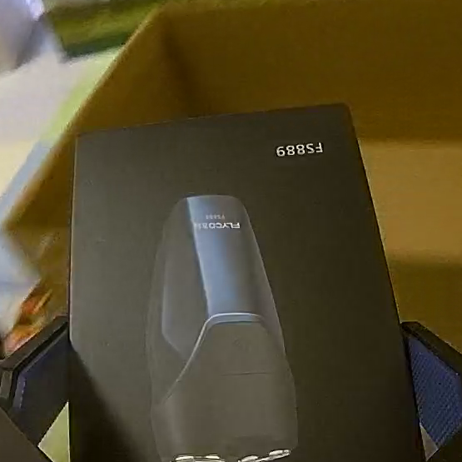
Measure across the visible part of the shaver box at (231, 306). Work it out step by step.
True span ~ 6.7 cm
Edges: (70, 311), (393, 303)
Apparent span = sqrt((393 - 70)**2 + (311 - 303)**2) = 323 px
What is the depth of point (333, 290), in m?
0.123
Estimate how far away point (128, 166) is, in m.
0.143
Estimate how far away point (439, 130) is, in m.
0.434
